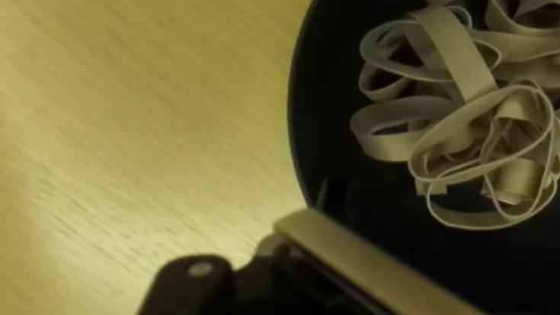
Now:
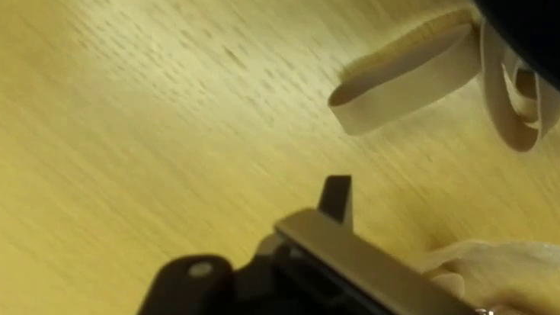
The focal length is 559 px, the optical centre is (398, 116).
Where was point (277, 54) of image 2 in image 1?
hidden
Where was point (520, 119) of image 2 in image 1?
hidden
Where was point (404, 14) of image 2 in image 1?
hidden
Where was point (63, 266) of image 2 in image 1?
out of view
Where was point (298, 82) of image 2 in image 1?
out of view
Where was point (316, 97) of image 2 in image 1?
out of view
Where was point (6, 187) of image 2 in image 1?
out of view
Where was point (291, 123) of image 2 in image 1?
out of view
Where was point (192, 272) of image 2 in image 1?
on the gripper
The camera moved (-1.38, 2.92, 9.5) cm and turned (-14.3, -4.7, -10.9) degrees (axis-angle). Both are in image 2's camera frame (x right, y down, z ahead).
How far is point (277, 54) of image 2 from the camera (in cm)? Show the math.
In image 1: hidden, so can't triangulate
Depth ≈ 19.5 cm
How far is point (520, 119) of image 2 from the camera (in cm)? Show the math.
In image 1: hidden, so can't triangulate
Depth ≈ 19.7 cm
